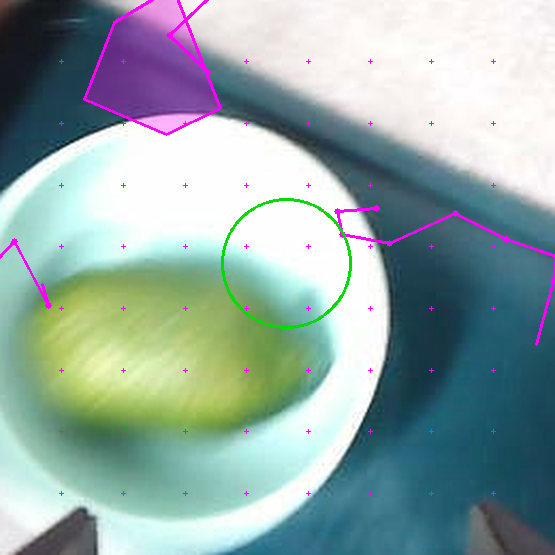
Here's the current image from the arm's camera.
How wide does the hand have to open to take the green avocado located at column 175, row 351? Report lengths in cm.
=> I'd put it at 4.7 centimeters.
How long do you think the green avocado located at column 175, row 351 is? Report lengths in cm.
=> My estimate is 8.7 centimeters.
